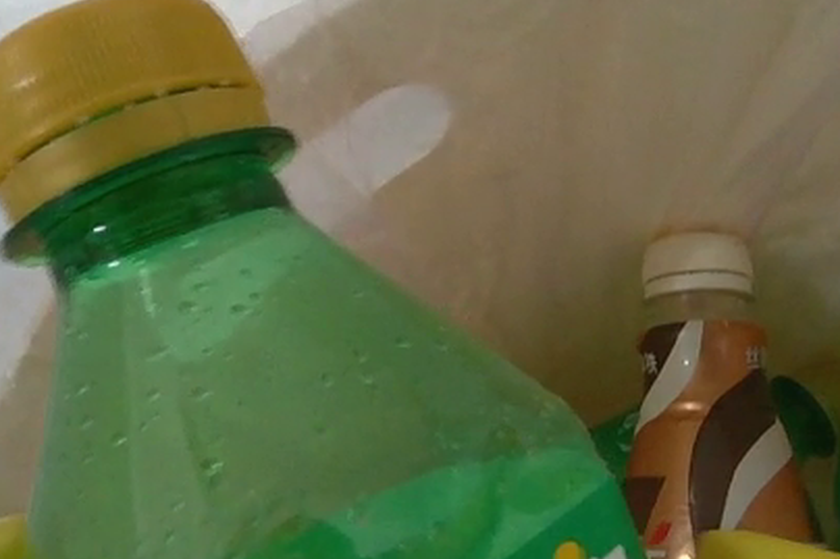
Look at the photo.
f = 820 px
If the white cap at pixel x=697, y=260 should be pushed away from the yellow cap at pixel x=119, y=77, do the fingers go on its right or left side in the camera image? Left.
If a grayscale depth render shows close things white and distant things black, which would be whiter, the yellow cap at pixel x=119, y=77 or the white cap at pixel x=697, y=260? The yellow cap.
If pixels are streamed from the bottom row upward, does the green bottle at pixel x=319, y=524 arrive before the white cap at pixel x=697, y=260? Yes.
In 'the green bottle at pixel x=319, y=524 is ___ the camera than the white cap at pixel x=697, y=260', which phrase, closer to or farther from, would make the sentence wrong? Farther from.
If a marble started at the white cap at pixel x=697, y=260 and rolled straight toward the right edge of the photo, would it cross the photo's centre line? No.
To move the view from the yellow cap at pixel x=119, y=77 over to the green bottle at pixel x=319, y=524, should the frame pan right or left? Right.
